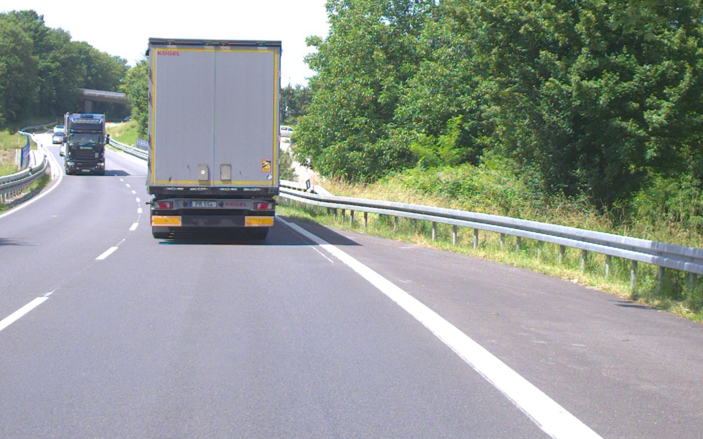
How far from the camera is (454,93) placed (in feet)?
241

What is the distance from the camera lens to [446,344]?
43.8ft

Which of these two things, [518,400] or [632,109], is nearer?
[518,400]

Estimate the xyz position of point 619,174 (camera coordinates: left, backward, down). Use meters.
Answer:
(-6.01, -37.37, -0.99)

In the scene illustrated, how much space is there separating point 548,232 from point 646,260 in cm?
613

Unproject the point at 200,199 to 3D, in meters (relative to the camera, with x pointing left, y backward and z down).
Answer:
(2.93, -32.31, -0.39)

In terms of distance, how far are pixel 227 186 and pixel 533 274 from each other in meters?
12.5

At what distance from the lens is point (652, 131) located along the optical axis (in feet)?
118

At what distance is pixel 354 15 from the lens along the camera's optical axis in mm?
76862

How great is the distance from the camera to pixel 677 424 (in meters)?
9.72

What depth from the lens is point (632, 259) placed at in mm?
24275

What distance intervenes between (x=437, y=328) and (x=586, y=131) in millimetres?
23797

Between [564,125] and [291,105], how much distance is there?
8.98 metres

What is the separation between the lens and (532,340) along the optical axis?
1406cm

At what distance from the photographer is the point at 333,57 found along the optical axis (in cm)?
7933

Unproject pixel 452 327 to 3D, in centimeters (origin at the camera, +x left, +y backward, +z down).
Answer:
(-90, -1479, 95)

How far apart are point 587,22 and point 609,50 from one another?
802 millimetres

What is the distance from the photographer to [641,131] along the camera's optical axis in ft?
118

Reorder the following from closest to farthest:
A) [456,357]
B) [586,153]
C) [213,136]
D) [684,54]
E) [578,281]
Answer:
[456,357], [578,281], [213,136], [684,54], [586,153]

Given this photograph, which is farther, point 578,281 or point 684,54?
point 684,54

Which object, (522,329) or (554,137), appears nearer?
(522,329)

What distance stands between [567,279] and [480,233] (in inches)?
494

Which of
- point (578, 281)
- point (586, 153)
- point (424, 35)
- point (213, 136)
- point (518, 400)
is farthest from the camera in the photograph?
point (424, 35)
